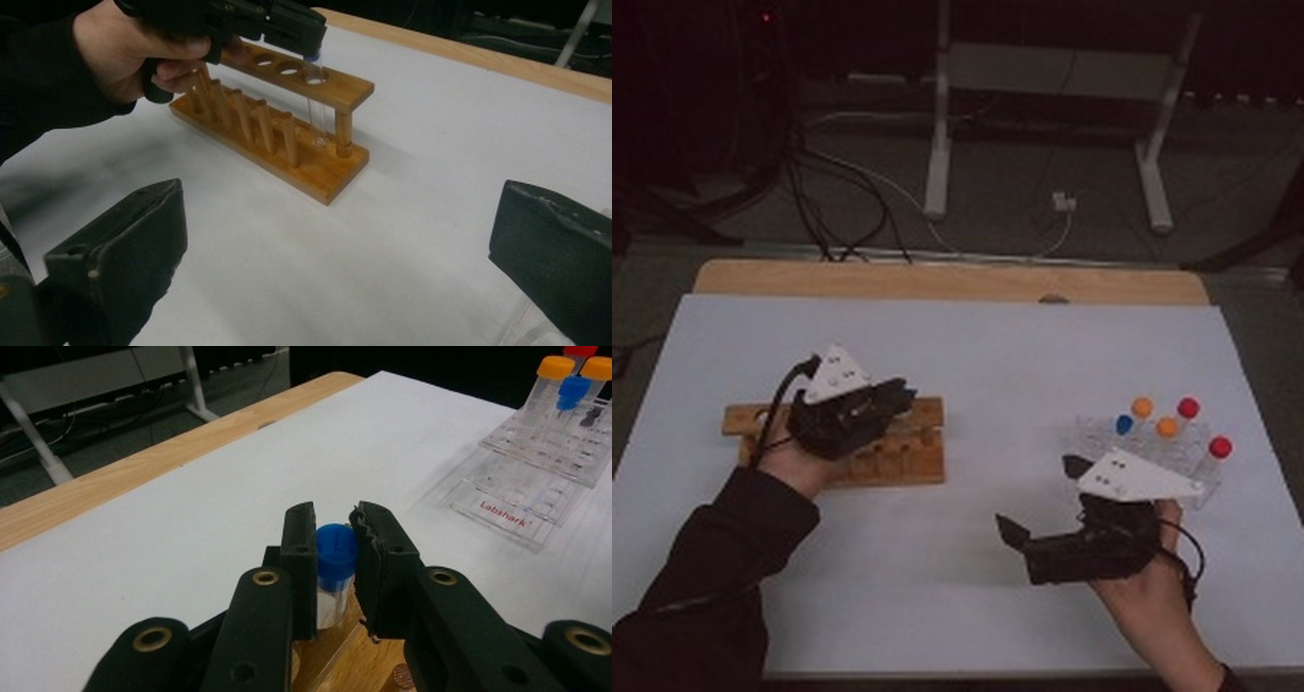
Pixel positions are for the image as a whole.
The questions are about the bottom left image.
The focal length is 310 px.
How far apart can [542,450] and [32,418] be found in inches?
82.83

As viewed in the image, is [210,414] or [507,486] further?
[210,414]

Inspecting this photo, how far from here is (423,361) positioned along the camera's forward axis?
100.4 cm

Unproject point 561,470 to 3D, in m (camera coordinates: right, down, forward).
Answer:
(0.181, -0.035, 0.220)

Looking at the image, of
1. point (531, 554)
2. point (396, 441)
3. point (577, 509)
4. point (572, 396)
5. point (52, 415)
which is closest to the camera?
point (572, 396)

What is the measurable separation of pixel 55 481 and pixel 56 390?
0.379 meters

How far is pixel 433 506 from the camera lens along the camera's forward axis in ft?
0.971

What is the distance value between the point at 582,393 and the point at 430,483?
133mm

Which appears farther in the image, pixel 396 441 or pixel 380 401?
pixel 380 401

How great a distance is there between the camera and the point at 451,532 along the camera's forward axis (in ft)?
0.894

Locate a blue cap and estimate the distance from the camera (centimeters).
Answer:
(335, 553), 8.8 centimeters

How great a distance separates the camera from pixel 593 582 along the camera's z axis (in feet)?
0.772

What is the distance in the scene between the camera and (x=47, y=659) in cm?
19.2

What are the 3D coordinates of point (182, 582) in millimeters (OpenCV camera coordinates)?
(-92, 47, 234)

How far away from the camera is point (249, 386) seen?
2031mm

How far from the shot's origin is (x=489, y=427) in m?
0.408

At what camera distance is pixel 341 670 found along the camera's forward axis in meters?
0.175

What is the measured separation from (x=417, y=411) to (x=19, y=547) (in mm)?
466

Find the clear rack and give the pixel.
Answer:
(520, 497)
